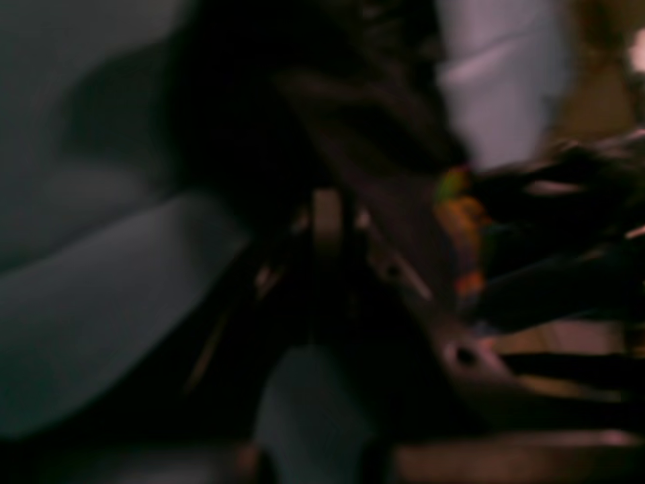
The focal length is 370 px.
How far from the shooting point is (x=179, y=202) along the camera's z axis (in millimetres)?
152

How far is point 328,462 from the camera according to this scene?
0.170 meters

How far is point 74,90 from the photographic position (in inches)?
5.22

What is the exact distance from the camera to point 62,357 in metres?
0.115

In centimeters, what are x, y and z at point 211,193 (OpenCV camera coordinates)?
(-4.9, -2.1, 16.3)

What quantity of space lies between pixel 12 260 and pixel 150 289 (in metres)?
0.041

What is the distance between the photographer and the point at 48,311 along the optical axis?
11.5 cm

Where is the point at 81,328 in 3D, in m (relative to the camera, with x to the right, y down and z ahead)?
(-0.079, 0.028, 0.120)

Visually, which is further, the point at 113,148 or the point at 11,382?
the point at 113,148

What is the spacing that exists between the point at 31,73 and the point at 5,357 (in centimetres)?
9.3

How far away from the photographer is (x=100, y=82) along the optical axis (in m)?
0.140

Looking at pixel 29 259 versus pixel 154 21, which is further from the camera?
pixel 154 21

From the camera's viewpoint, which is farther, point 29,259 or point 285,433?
point 285,433

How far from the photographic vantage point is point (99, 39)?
0.466 feet

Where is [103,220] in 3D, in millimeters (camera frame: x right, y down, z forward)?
(-78, -8, 131)

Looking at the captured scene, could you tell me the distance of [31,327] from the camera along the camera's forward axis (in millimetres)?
111

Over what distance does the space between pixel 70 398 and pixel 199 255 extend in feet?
0.213

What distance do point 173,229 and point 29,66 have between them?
7.2 centimetres

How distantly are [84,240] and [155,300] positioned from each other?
3.2cm

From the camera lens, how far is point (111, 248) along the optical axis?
0.431ft

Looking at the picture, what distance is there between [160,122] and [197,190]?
31 mm
